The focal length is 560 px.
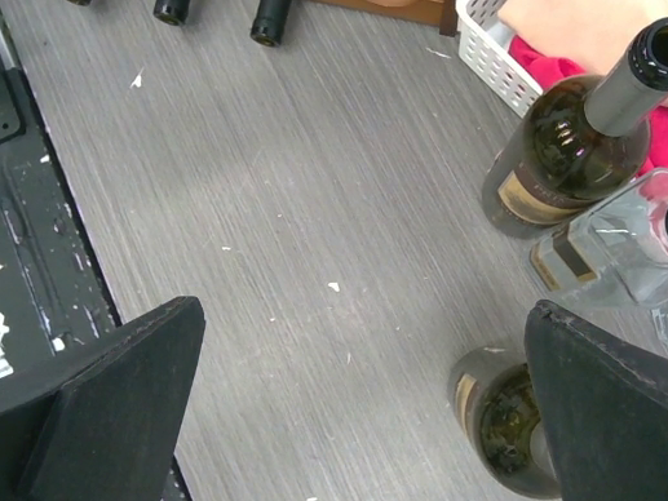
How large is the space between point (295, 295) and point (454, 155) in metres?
0.194

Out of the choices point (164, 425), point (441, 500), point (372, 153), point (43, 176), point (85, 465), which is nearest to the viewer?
point (85, 465)

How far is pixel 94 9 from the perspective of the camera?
57.1 centimetres

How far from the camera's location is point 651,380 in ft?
0.282

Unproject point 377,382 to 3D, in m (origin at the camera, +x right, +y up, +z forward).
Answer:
(0.039, -0.116, 0.492)

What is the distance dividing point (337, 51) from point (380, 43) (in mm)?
42

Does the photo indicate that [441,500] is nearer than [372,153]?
Yes

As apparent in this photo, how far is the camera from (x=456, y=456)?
47.6 cm

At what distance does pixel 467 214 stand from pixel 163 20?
335mm

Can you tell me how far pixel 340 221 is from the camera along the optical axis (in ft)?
1.688

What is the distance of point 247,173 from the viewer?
53.1 cm

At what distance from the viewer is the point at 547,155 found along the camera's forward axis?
314 mm

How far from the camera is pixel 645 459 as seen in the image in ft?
0.272

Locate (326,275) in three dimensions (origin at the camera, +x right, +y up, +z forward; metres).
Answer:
(-0.006, -0.023, 0.510)

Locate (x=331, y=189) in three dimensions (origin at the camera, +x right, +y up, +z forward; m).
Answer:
(-0.001, 0.057, 0.519)

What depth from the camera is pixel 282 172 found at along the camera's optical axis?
527mm

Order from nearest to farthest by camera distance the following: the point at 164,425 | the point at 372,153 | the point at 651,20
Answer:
the point at 164,425, the point at 651,20, the point at 372,153

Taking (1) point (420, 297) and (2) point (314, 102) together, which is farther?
(2) point (314, 102)

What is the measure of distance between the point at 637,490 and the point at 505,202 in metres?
0.341

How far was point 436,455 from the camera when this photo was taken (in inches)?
18.84

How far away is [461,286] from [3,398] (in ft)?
1.447

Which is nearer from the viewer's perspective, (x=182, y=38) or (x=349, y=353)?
(x=349, y=353)

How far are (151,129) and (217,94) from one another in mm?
72
